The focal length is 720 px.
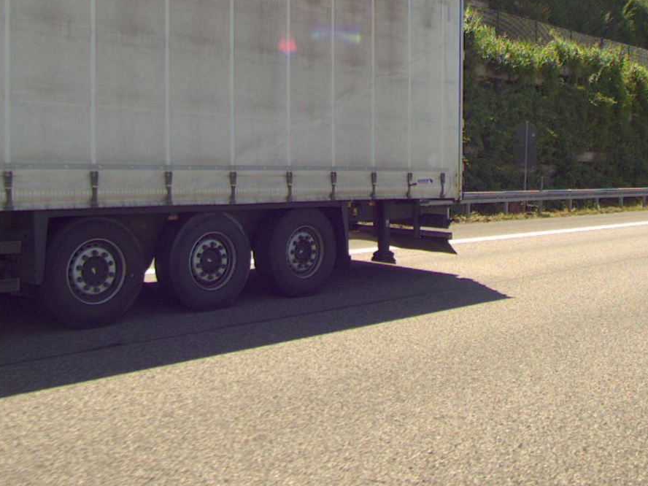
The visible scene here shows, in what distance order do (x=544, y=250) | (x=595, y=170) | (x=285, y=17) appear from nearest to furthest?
(x=285, y=17) < (x=544, y=250) < (x=595, y=170)

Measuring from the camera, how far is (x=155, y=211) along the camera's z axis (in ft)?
25.0

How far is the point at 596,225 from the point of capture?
18824mm

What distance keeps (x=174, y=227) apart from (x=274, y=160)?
50.9 inches

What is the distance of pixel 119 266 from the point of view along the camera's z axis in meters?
6.86

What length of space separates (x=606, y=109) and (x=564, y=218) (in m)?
14.4

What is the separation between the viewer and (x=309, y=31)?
26.8 ft

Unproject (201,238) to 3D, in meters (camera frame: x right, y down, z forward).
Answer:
(-1.31, -0.05, 7.67)

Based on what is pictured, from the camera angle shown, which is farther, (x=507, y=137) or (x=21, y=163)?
(x=507, y=137)

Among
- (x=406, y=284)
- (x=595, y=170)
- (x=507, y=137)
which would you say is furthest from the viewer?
(x=595, y=170)

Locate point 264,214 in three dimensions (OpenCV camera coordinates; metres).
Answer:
(-0.71, -0.34, 8.64)

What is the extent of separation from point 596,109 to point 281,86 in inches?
1114

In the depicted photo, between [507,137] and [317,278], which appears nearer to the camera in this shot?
[317,278]

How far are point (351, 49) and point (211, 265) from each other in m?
3.10

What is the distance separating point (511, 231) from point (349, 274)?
8.01 m

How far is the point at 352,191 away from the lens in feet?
29.0

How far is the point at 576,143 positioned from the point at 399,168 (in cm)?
2342

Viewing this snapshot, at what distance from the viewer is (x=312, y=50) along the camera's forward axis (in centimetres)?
822

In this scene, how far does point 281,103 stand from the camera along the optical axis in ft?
26.1

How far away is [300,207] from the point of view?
8.65 metres

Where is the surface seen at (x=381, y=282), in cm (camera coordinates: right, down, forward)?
(71, 47, 928)

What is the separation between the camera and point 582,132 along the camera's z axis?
1254 inches

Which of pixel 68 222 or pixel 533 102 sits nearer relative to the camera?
pixel 68 222
